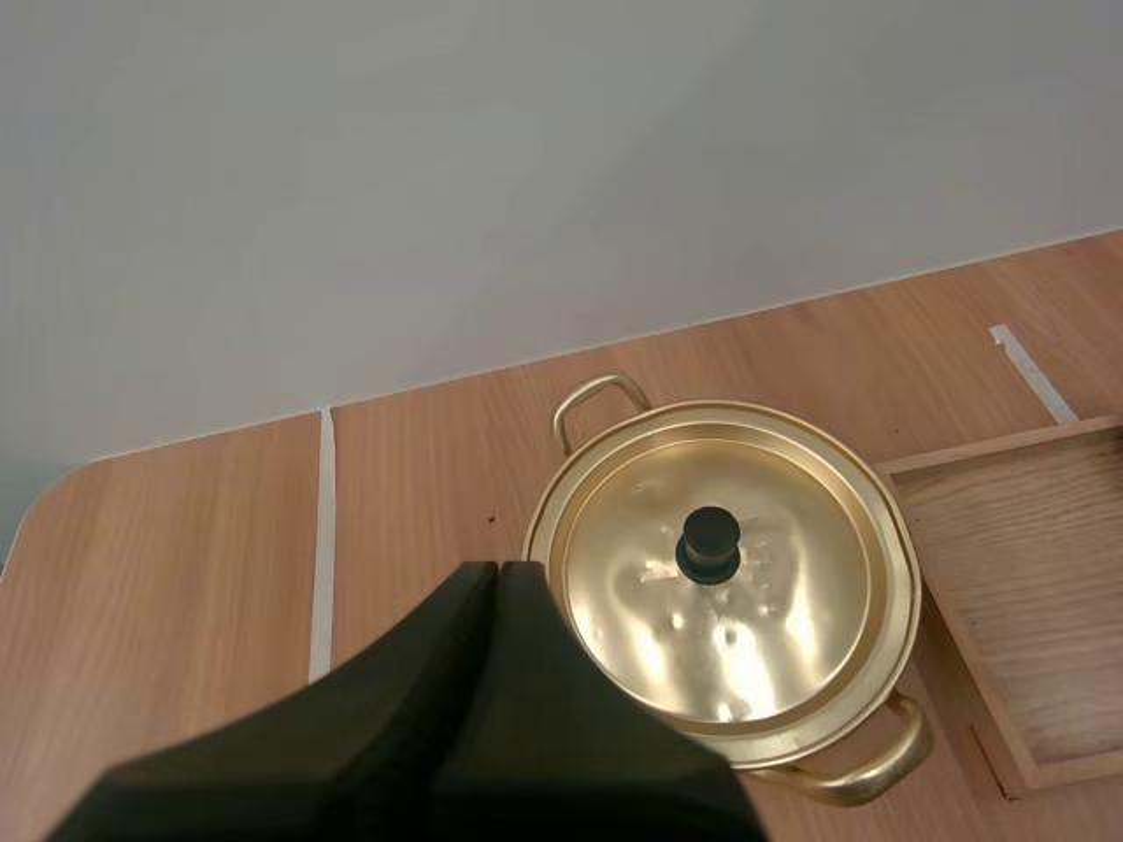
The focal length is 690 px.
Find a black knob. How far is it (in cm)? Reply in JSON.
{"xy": [711, 546], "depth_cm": 27.8}
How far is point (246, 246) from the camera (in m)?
0.370
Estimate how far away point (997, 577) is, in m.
0.341
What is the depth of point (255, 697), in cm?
37.2
